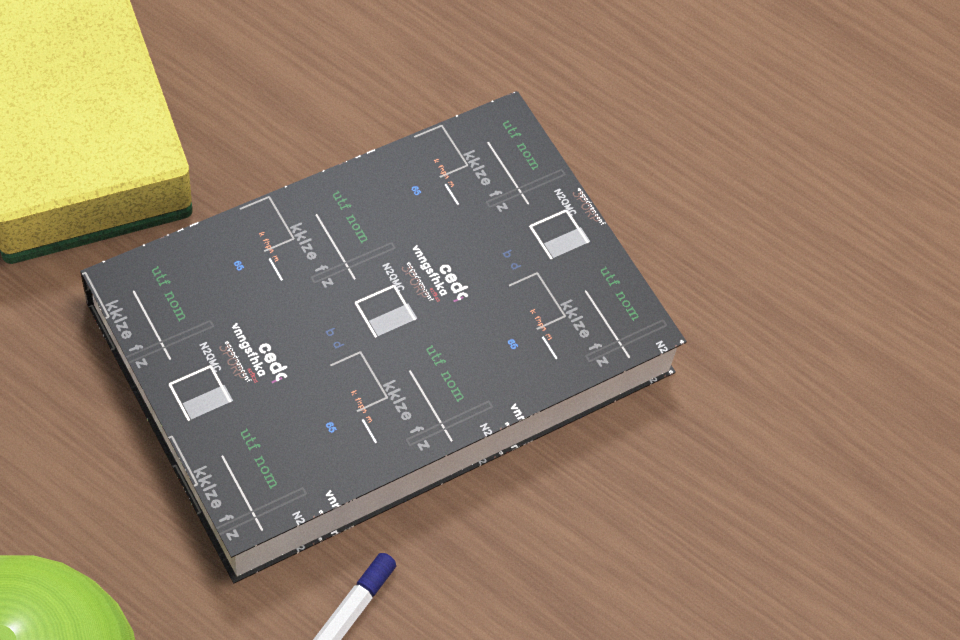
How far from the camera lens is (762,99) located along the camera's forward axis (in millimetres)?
760

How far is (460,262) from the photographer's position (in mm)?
684

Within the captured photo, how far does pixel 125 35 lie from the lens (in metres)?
0.711

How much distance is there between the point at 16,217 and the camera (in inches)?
26.42

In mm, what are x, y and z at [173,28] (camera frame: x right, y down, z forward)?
(-120, -114, 753)

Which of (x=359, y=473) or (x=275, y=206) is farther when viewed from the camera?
(x=275, y=206)

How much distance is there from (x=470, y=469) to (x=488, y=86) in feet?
0.543

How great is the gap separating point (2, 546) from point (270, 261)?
13.4 cm

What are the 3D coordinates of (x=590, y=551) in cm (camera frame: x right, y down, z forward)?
(3.8, 7.9, 65.9)

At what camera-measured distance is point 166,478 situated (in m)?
0.660

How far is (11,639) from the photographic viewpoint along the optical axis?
554 mm

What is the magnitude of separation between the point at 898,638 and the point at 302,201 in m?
0.258

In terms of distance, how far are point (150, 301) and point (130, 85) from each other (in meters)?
0.087

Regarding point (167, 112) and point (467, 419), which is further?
point (167, 112)

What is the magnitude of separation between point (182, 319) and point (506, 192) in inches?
4.99

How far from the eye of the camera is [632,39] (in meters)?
0.769

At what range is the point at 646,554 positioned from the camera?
26.01 inches

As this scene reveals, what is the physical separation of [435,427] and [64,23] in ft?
0.690

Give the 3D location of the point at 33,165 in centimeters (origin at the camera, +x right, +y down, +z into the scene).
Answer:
(-15.8, -5.5, 68.0)

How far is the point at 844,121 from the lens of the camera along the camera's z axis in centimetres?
75.8
